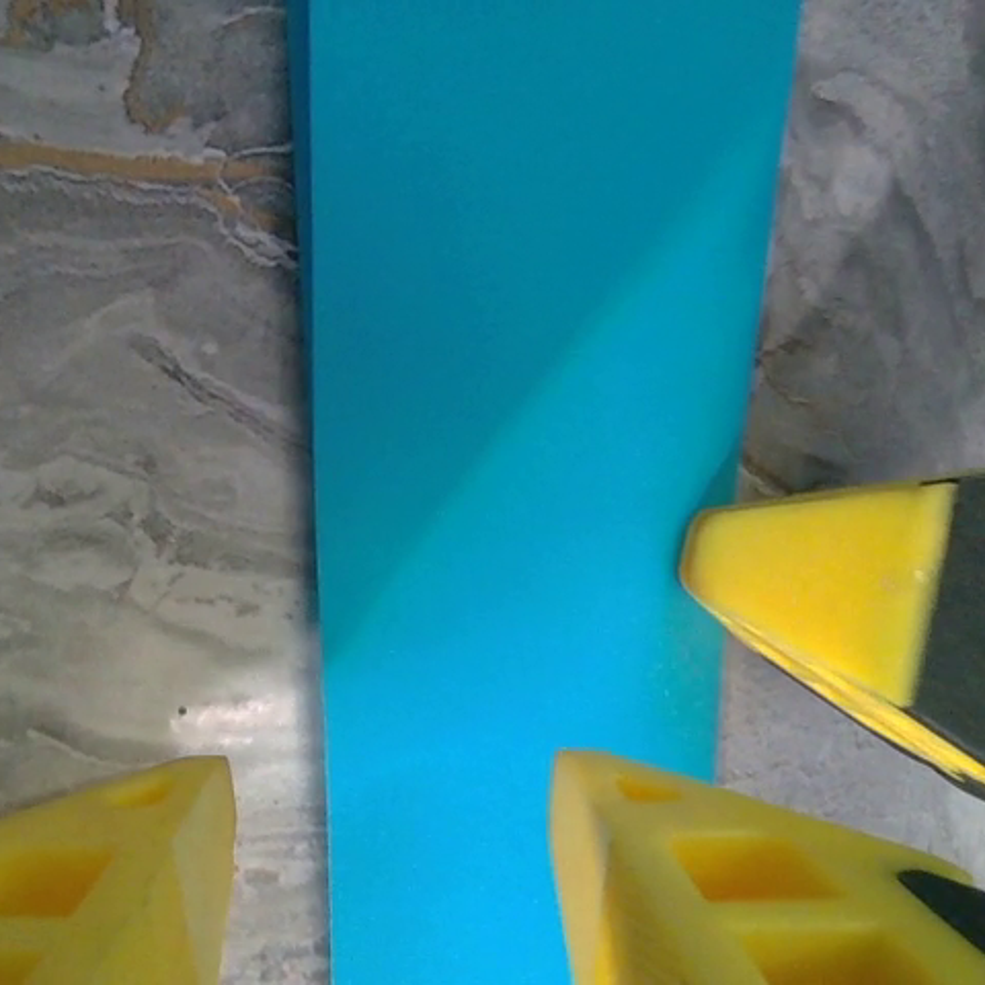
Operator: Is the gripper's aim off the thin cyan-blue paper sheet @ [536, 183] by no more than 3cm? Format: JSON
Robot: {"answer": false}
Operator: The thin cyan-blue paper sheet: how far in front of the fingers, along the direction the hand points (centimeters)? Format: JSON
Robot: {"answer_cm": 5.3}
